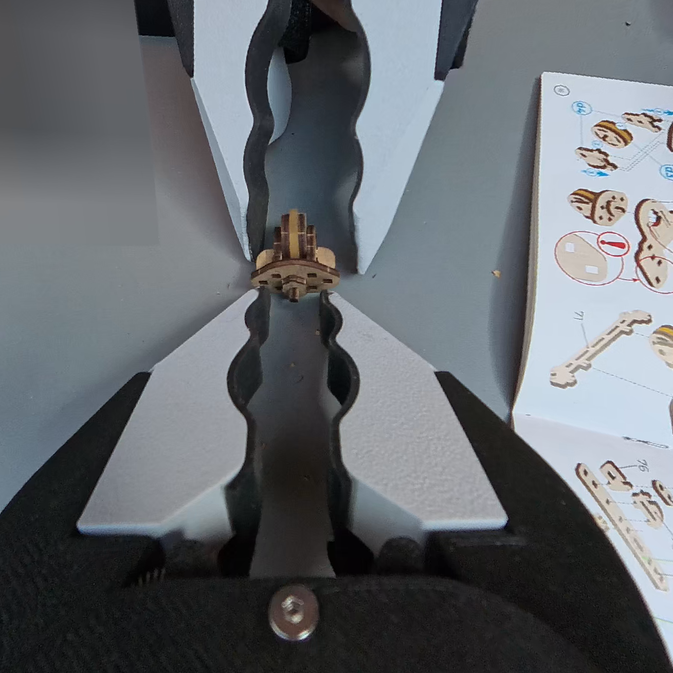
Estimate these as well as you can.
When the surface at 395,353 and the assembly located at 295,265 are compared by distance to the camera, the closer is the surface at 395,353.
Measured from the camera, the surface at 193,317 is 15.7 centimetres away.
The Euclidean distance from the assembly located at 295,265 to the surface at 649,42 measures 19.8 centimetres.
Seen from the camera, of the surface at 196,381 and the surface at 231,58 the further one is the surface at 231,58.
